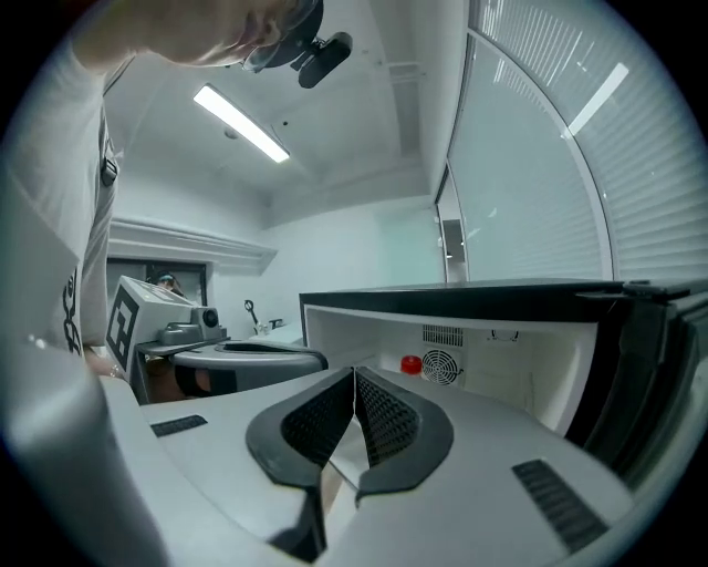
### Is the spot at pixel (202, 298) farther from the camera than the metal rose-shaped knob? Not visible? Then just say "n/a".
n/a

### I'm wondering how far the spot at pixel (370, 212) is from the spot at pixel (453, 271). [m]
1.4 m

### The spot at pixel (337, 220) is how far from the camera (m)?
2.4 m

### The round fan grille and the spot at pixel (365, 152): which one is nearer to the camera? Not visible? Then just say "n/a".
the round fan grille

